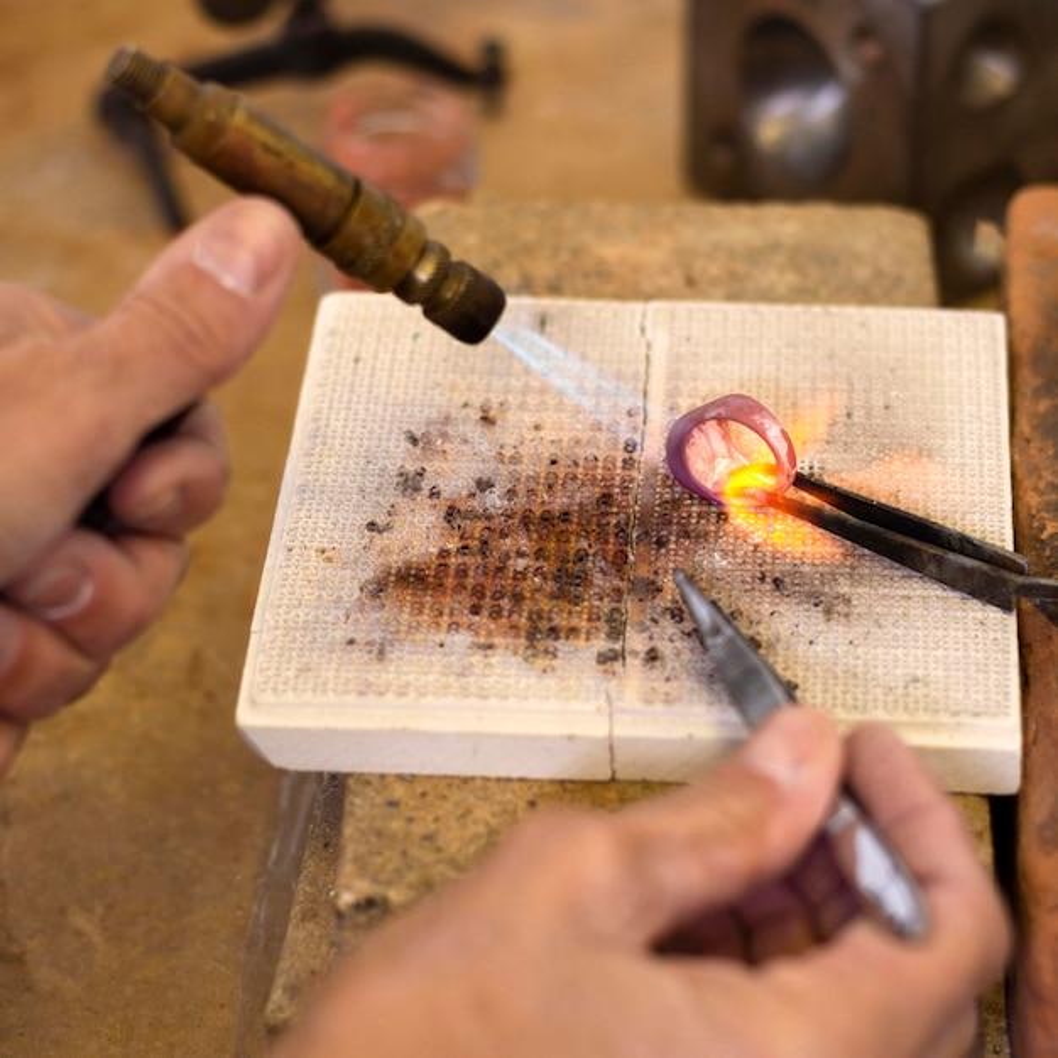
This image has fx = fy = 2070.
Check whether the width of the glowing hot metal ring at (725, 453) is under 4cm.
Yep
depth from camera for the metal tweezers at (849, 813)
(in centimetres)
31.6
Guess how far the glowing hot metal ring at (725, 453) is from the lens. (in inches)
14.6
